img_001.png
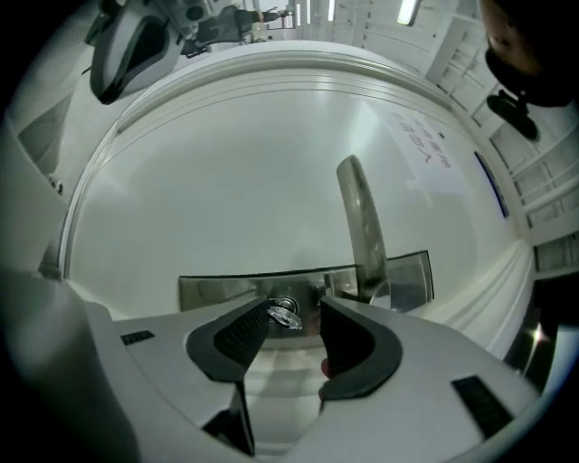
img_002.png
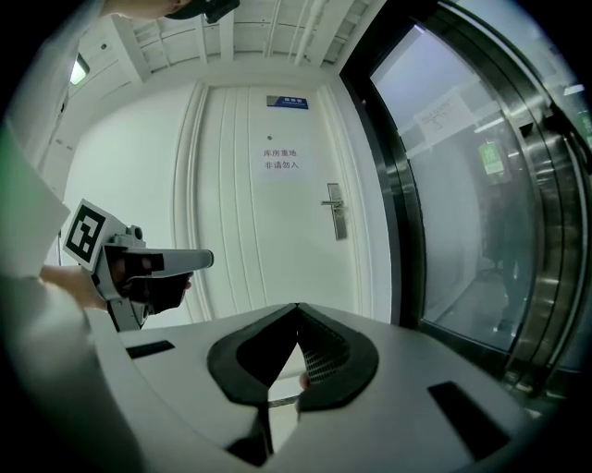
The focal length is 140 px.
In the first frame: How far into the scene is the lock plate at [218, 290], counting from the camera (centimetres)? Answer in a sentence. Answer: The lock plate at [218, 290] is at a depth of 13.8 cm.
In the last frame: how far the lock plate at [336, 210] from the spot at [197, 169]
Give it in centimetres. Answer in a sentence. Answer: A string stretched from the lock plate at [336, 210] to the spot at [197, 169] would measure 79.6 cm.
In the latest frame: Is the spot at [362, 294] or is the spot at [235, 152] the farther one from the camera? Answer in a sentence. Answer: As for the spot at [362, 294] and the spot at [235, 152], the farther away is the spot at [362, 294].
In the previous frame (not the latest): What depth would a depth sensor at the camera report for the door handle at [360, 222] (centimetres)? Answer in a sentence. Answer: The estimated depth of the door handle at [360, 222] from the camera is 9.4 cm.
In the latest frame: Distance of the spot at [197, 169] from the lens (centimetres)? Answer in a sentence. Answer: Seen from the camera, the spot at [197, 169] lies at a depth of 59.6 cm.
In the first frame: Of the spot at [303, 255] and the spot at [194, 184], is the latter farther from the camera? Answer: yes
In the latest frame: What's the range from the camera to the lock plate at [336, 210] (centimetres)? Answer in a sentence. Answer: The z-distance from the camera to the lock plate at [336, 210] is 77.9 cm.
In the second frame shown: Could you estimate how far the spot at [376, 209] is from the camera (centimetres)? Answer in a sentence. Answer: Measured from the camera, the spot at [376, 209] is 81.3 cm away.
